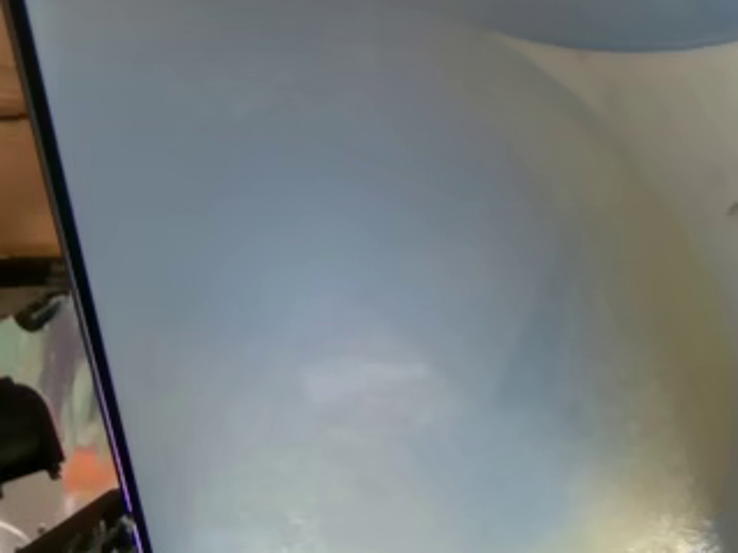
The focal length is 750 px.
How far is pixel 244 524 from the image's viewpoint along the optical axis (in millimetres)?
89

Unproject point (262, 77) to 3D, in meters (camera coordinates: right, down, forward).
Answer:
(-0.009, -0.018, 0.068)

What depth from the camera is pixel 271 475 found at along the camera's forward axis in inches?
3.38

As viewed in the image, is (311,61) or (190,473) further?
(190,473)

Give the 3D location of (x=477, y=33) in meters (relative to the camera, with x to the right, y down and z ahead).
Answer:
(0.009, -0.021, 0.062)

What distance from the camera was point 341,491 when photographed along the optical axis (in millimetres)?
85

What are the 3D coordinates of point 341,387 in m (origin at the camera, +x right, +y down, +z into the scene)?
(-0.003, 0.012, 0.080)

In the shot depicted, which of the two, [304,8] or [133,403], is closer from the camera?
[304,8]

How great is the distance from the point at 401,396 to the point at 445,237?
19mm

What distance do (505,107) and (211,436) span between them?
48 mm

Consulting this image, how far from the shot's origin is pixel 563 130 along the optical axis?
6.4 centimetres

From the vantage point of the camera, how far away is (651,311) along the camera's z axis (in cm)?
7.0

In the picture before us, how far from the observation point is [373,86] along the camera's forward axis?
0.217 feet

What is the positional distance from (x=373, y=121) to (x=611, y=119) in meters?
0.021

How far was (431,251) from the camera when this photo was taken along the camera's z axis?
0.236 ft

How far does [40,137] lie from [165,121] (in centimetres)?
1.2

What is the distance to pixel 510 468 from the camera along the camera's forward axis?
0.081 metres

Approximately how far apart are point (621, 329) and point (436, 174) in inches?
0.94

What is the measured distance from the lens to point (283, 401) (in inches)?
3.22

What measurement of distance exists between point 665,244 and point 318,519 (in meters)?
0.049
